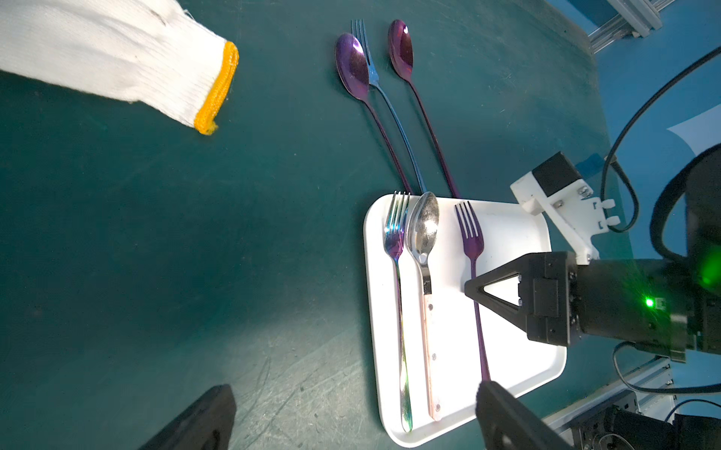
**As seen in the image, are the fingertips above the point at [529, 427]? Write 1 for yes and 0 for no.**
1

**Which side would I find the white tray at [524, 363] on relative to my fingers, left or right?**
right

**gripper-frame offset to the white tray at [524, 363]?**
21.1 cm right, 19.1 cm down, 15.3 cm forward

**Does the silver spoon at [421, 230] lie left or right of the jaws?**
right

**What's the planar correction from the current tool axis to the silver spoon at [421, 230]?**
6.4 cm right, 2.1 cm down

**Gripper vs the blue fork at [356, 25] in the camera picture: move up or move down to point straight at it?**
up

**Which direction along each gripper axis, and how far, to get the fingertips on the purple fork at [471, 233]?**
13.4 cm right, 4.4 cm down, 20.2 cm forward

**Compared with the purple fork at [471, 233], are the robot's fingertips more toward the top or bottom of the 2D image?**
bottom

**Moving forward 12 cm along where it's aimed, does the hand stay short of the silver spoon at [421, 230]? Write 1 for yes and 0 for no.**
1

